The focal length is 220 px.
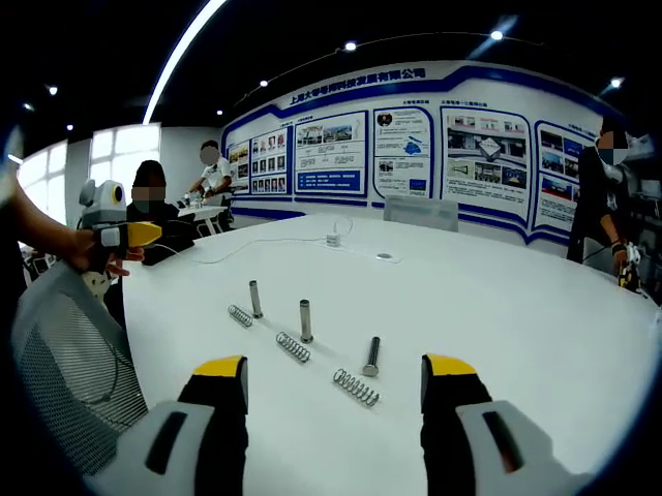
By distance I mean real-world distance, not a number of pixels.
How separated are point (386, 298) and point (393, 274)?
0.12 metres

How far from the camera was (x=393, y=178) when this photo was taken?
2.18 meters

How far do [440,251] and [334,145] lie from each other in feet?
7.57

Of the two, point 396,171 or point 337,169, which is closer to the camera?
point 396,171

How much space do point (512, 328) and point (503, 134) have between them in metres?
2.12

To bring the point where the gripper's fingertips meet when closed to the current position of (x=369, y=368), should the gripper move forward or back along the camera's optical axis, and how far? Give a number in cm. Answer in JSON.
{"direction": "forward", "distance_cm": 7.7}

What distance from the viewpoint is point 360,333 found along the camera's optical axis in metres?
0.28

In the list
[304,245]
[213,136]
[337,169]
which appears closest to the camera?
[304,245]

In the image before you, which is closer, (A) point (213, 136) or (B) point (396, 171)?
(B) point (396, 171)

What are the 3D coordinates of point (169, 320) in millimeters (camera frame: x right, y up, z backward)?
(-269, -106, -266)

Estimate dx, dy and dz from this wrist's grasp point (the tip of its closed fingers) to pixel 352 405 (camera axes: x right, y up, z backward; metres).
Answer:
(0.012, -0.080, -0.044)

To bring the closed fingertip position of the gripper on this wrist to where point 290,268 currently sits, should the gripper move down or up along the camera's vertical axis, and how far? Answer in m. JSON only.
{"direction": "up", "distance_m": 0.032}

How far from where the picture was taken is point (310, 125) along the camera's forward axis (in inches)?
101.71

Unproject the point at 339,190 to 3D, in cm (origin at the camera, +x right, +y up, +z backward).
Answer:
(6.2, 80.6, -261.7)

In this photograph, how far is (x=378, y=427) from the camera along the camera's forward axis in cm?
14.4

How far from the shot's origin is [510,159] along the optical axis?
1388 millimetres

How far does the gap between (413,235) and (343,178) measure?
1.89 metres

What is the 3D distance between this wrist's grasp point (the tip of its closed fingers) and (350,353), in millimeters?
130

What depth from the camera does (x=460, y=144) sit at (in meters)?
1.65

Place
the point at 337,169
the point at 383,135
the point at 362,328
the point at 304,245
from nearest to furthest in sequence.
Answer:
the point at 362,328
the point at 304,245
the point at 383,135
the point at 337,169

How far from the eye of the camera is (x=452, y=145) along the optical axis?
1.70 metres

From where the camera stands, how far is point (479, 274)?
0.46m

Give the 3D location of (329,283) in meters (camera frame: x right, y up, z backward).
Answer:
(-0.011, -0.055, -0.427)

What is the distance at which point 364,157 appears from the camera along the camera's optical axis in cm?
230.1

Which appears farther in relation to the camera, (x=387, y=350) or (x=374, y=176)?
(x=374, y=176)

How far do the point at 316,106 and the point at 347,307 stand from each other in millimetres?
2998

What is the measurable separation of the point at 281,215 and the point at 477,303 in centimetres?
331.0
